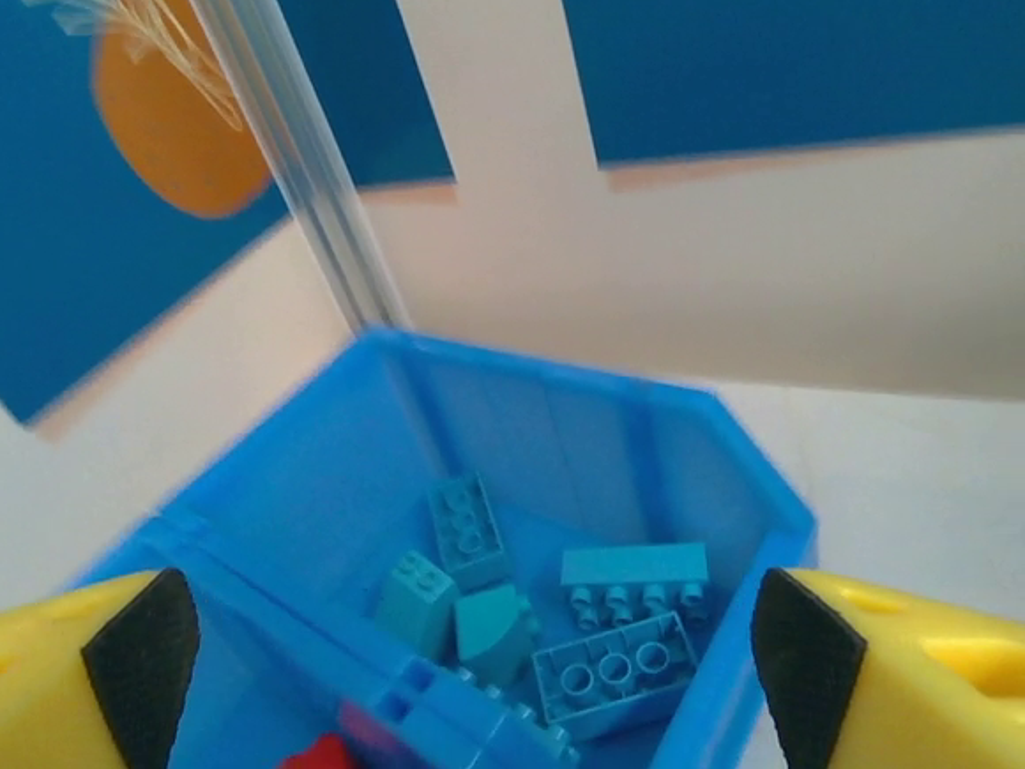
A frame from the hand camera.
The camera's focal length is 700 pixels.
Which has the larger depth value, the blue bin at pixel 288,534 or the light blue lego at pixel 619,679? Use a full sentence. Given the blue bin at pixel 288,534 and the light blue lego at pixel 619,679, the farther one from the lens is the blue bin.
how big is the light blue lego at pixel 619,679 lengthwise
Use cm. Use a full sentence. The span of the light blue lego at pixel 619,679 along its longest direction is 6.5 centimeters.
What's the as-the-crow-flies distance from the teal lego at pixel 417,594 to the blue brick at pixel 469,541 in cm? Use a full sentence. The Euclidean distance from the teal lego at pixel 417,594 to the blue brick at pixel 469,541 measures 5.1 centimeters.
